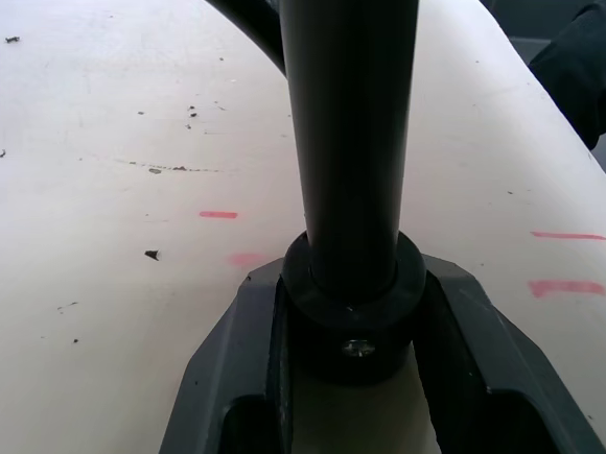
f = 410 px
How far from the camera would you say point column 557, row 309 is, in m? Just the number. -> 0.107
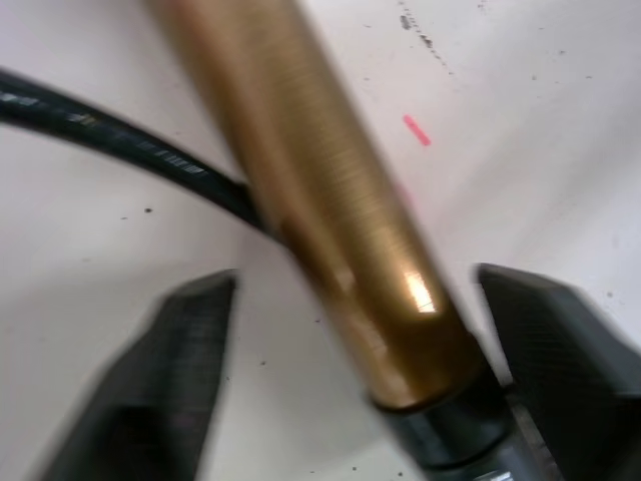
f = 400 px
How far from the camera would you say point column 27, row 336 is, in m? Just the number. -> 0.096
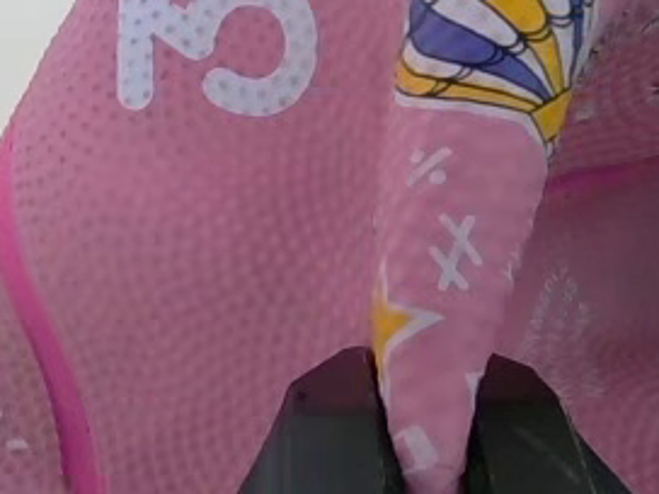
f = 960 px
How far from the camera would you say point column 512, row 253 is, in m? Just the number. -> 0.077
